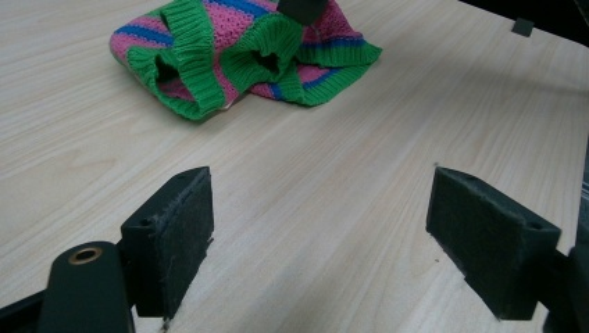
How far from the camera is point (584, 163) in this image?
0.717 feet

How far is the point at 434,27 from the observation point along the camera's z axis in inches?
13.24

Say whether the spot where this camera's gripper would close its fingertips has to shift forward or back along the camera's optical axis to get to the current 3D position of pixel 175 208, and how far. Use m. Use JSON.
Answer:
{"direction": "back", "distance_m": 0.040}

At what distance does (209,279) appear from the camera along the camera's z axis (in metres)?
0.140

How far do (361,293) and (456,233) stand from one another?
74 millimetres

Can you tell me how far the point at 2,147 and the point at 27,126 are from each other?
18 mm

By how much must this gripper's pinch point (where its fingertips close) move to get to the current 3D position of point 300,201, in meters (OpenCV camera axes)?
(-0.006, 0.013, 0.058)

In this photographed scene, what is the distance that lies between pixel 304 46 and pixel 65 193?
19.7 cm

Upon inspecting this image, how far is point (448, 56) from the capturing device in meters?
0.298

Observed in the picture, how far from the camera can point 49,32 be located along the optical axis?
0.823ft

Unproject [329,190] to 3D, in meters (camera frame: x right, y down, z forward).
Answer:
(0.021, 0.014, 0.179)

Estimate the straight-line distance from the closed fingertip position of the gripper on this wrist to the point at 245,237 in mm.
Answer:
61

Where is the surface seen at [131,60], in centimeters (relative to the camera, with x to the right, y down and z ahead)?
(-10.3, -6.8, 19.0)

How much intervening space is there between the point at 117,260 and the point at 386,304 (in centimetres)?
12.1

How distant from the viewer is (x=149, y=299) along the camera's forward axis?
0.226 ft

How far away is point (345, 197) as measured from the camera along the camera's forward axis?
0.177 metres

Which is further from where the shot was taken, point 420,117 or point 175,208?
point 420,117

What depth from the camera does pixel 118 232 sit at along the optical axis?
0.149 m

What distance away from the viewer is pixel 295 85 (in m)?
0.223

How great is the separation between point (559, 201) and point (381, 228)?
125 mm

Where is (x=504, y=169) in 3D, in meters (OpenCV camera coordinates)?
(0.144, 0.002, 0.205)

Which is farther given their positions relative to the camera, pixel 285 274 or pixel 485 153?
pixel 485 153

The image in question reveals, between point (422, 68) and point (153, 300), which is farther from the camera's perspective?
point (422, 68)

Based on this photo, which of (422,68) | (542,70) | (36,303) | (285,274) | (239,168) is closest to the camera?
(36,303)

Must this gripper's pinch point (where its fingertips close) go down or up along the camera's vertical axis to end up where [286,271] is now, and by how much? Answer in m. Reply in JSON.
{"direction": "down", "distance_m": 0.043}

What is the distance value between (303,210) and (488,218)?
10.6 centimetres

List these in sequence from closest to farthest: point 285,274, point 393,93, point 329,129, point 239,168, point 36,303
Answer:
1. point 36,303
2. point 285,274
3. point 239,168
4. point 329,129
5. point 393,93
